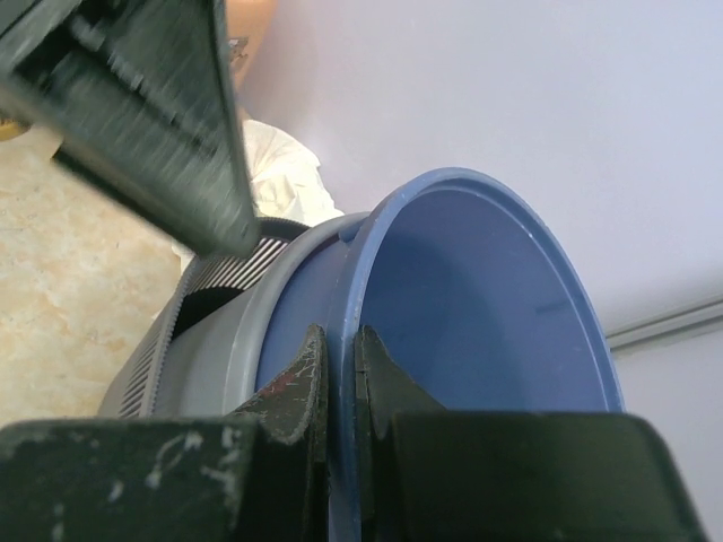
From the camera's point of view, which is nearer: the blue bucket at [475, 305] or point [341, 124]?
blue bucket at [475, 305]
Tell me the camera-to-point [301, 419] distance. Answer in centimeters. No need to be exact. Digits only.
7
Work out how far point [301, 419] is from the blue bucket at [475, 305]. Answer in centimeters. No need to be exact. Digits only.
22
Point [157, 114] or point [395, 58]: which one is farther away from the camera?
point [395, 58]
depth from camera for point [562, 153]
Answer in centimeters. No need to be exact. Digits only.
58
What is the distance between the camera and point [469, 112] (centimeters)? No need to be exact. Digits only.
61
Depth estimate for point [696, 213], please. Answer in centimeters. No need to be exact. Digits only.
54
